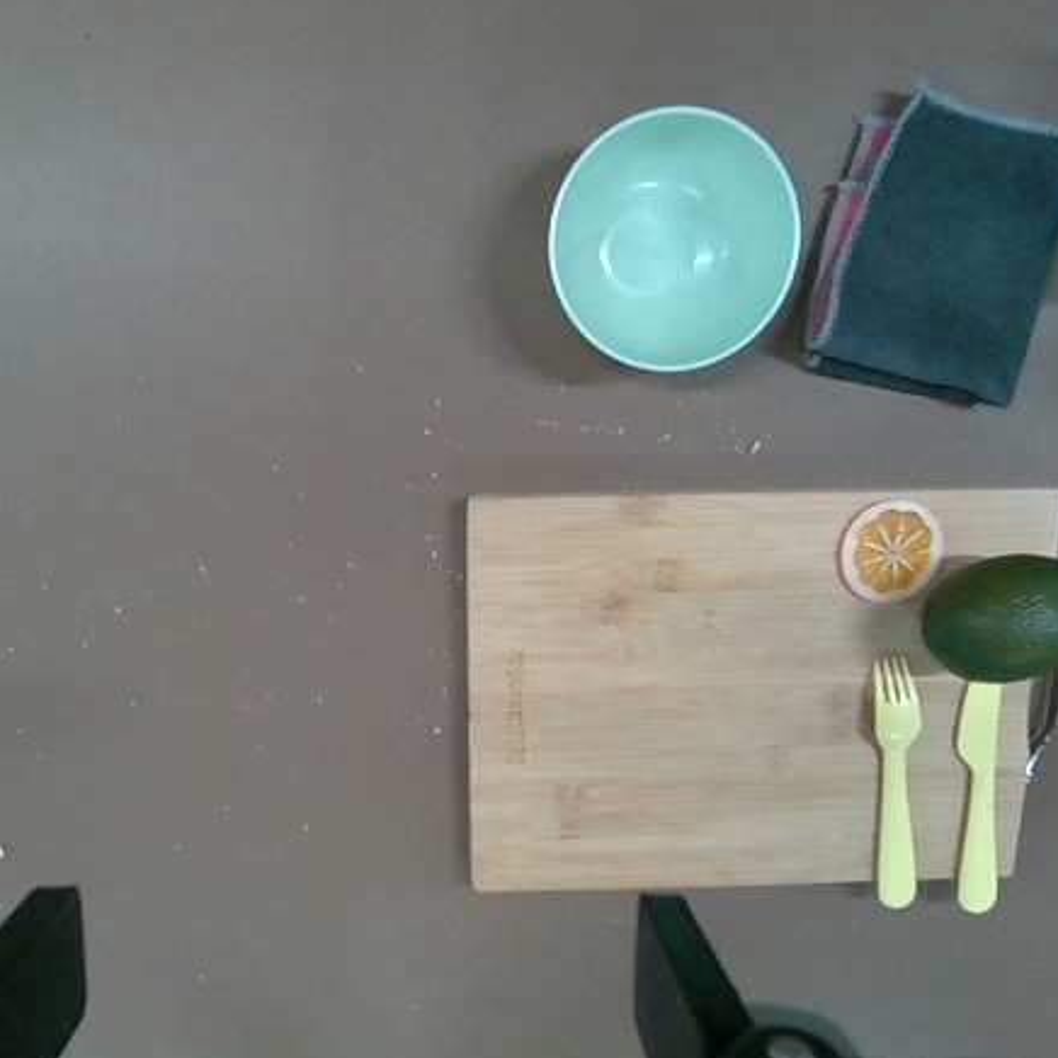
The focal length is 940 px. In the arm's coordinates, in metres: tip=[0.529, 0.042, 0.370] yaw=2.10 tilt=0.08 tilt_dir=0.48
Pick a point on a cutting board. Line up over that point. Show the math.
Cutting board: at (670, 644)
Spot straight below the gripper: (406, 548)
Gap right in the image ≈ 0.147 m
Gap up in the image ≈ -0.054 m
Image right, in the arm's axes = (cos(yaw), sin(yaw)) = (cos(2.10), sin(2.10)) = (-0.505, 0.863)
Image up, in the arm's axes = (-sin(yaw), cos(yaw)) = (-0.863, -0.505)
Move = gap right × image right + gap up × image up = 0.147 × (-0.505, 0.863) + (-0.054) × (-0.863, -0.505) = (-0.028, 0.154) m
New position = tip + move = (0.529, 0.042) + (-0.028, 0.154) = (0.501, 0.196) m
Distance to move = √((-0.028)² + 0.154²) = 0.157 m
Lined up before moving (within 0.02 m)? 0.157 ≥ 0.02, so no
